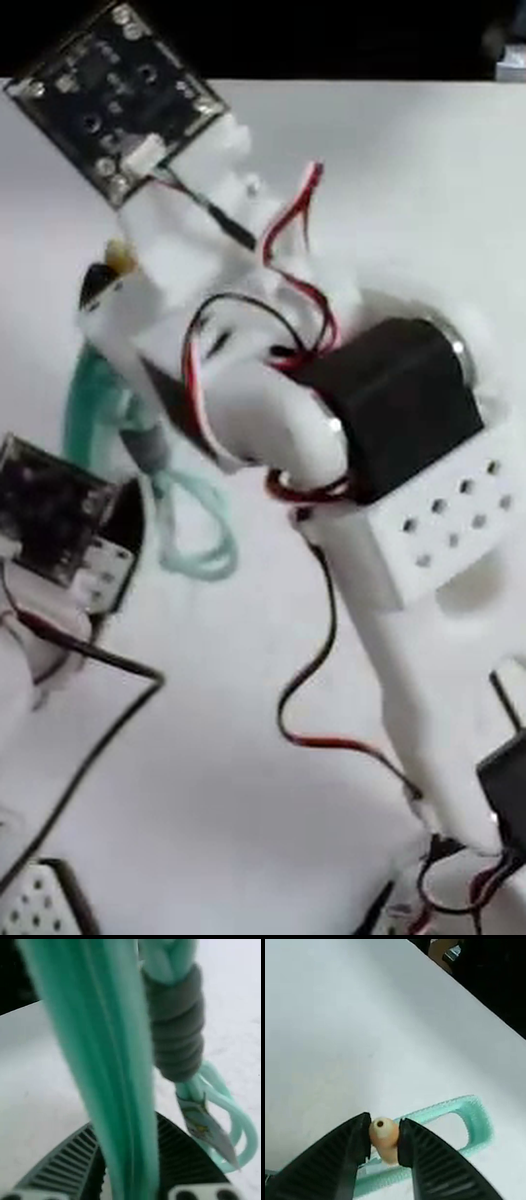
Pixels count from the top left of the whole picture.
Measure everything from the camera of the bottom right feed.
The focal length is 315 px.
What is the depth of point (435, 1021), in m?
0.44
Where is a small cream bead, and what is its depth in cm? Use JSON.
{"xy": [381, 1137], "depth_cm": 13.0}
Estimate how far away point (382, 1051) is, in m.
0.41
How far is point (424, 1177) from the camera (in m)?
0.10
